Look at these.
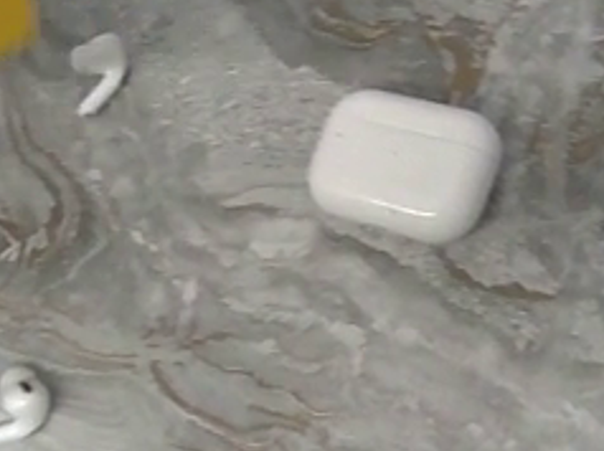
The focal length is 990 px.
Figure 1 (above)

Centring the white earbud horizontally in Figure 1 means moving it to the right.
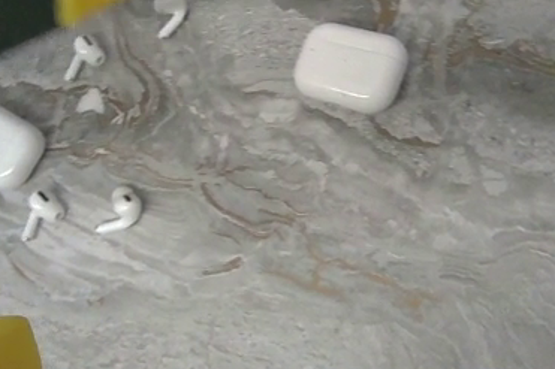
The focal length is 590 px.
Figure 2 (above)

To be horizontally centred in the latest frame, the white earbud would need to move right.
